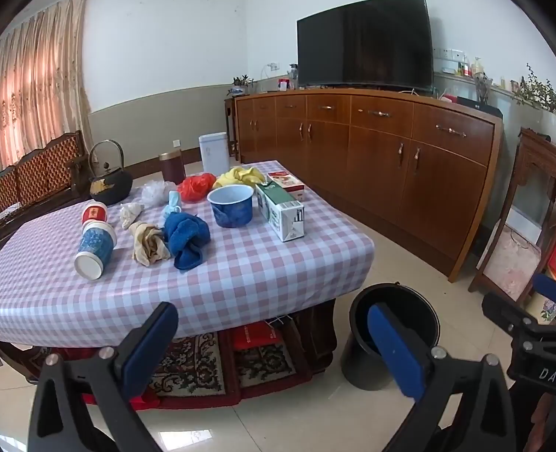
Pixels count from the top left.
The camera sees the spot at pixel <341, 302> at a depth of 77.1cm.
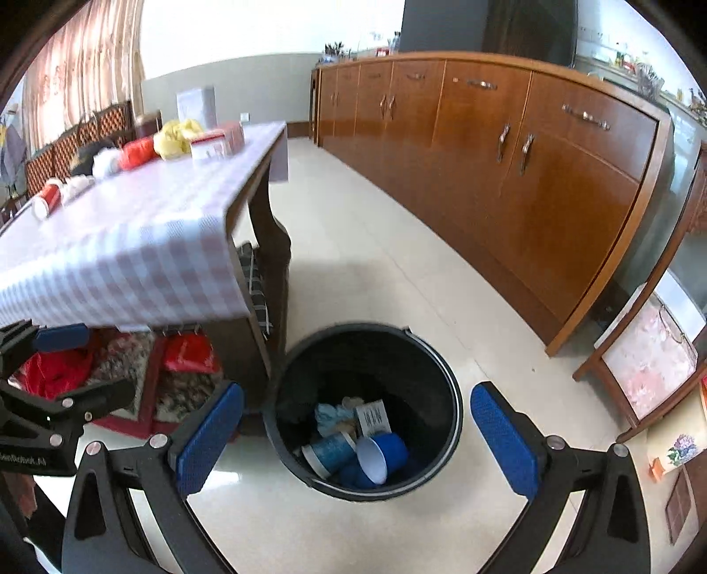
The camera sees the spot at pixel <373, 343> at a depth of 39.8cm.
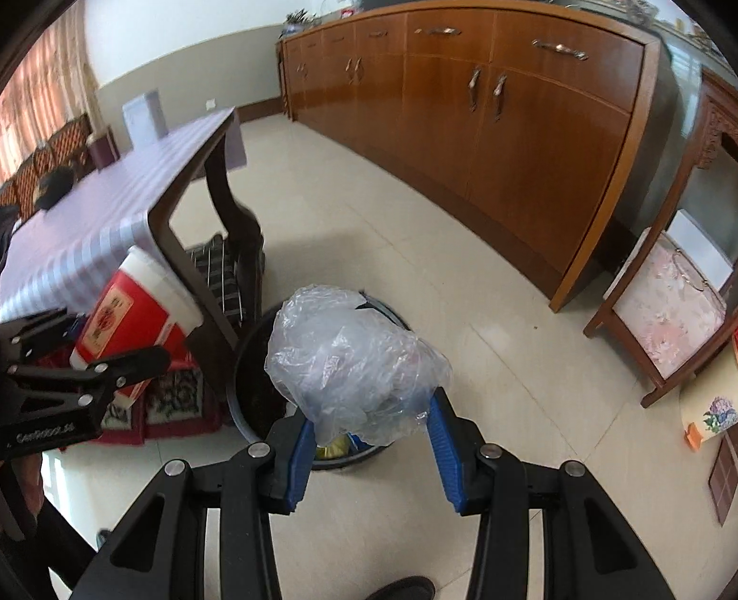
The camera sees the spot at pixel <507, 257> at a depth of 80.3cm.
